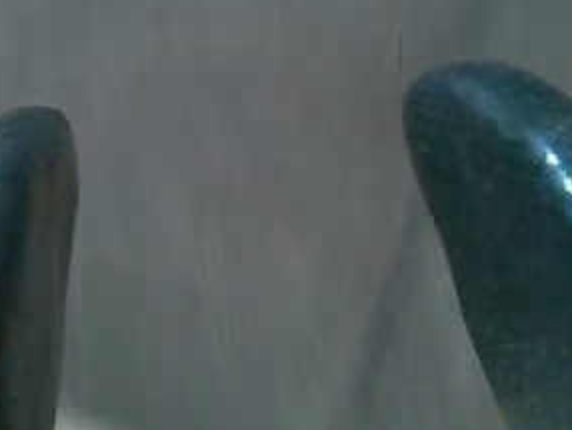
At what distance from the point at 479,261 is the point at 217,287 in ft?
0.83

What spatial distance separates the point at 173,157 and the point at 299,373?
0.335 ft

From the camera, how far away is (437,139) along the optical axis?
3.83 inches

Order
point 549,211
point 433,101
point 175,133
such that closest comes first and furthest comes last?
point 549,211
point 433,101
point 175,133

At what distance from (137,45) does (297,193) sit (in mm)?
93

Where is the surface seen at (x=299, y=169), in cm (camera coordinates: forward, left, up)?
(34.4, -0.5, 1.9)

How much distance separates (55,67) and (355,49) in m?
0.13

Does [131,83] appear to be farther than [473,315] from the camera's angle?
Yes

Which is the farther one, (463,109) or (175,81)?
(175,81)

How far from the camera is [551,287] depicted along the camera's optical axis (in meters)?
0.07

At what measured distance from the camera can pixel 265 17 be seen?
1.164 feet

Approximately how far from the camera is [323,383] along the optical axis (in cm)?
34.4

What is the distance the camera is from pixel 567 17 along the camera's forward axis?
0.38m

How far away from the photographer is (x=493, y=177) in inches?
3.27

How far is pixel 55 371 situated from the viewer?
3.06 inches

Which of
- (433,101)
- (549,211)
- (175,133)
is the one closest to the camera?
(549,211)

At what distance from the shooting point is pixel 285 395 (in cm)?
34.6

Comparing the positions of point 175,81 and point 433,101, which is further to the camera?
point 175,81

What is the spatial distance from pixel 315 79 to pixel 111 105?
88 mm

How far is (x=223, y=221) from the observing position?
13.23 inches

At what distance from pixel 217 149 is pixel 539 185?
0.27 m

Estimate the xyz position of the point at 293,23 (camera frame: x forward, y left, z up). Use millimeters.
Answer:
(357, -3, 85)

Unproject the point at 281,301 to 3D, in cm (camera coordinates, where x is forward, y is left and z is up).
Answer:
(33.9, 0.2, -3.5)
